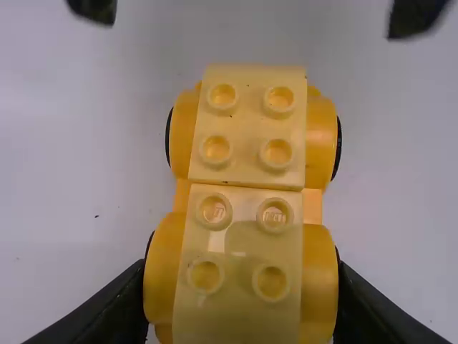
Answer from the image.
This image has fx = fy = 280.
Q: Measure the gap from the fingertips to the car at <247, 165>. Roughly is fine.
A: Distance is 4 centimetres.
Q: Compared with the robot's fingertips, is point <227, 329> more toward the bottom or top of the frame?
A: Point <227, 329> is closer to the bottom edge than the robot's fingertips.
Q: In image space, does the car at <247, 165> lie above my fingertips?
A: Yes.
